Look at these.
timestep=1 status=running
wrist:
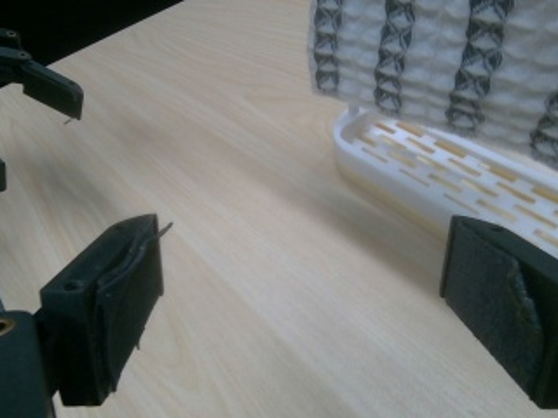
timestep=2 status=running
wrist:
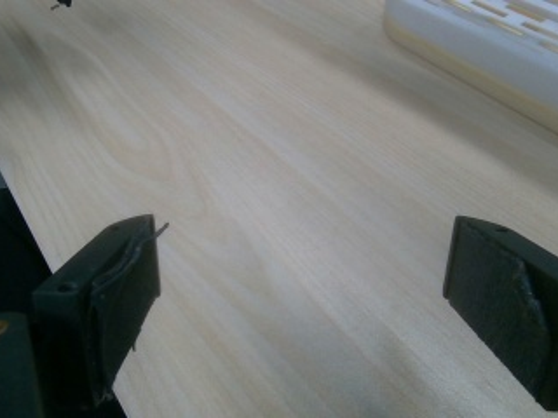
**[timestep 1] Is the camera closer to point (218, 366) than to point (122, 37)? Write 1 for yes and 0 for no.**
1

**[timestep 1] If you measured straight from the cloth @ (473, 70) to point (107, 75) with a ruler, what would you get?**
Roughly 0.393 metres.

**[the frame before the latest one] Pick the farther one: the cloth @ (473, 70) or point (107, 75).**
Point (107, 75).

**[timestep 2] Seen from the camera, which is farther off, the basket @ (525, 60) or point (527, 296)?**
The basket @ (525, 60).

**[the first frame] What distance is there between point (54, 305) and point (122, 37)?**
Roughly 0.517 metres.

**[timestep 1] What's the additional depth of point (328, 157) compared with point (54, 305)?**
Roughly 0.214 metres.

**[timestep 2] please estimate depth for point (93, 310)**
Roughly 0.063 metres.

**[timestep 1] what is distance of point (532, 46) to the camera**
Roughly 0.135 metres.

